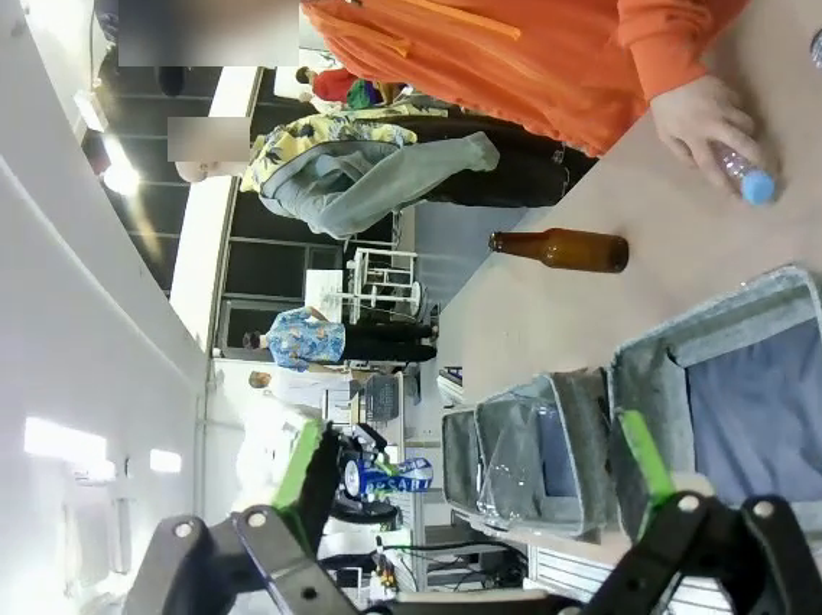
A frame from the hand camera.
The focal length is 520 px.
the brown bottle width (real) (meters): 0.05
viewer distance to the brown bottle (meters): 0.67
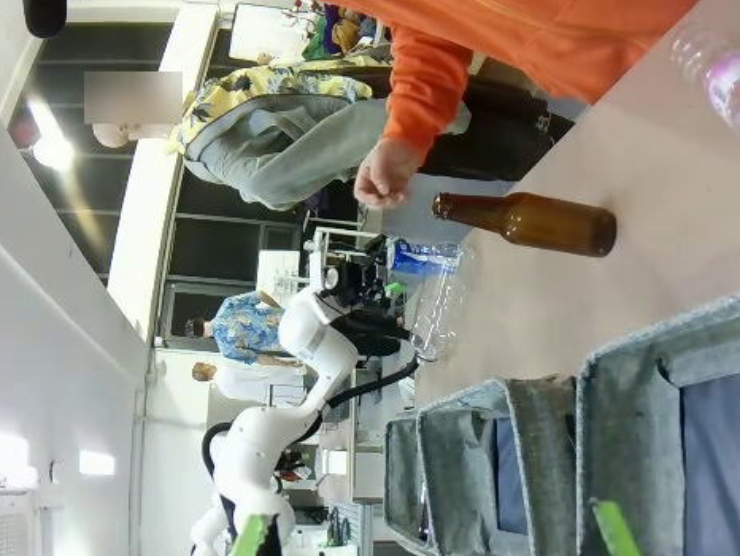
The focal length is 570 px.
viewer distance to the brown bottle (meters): 0.54
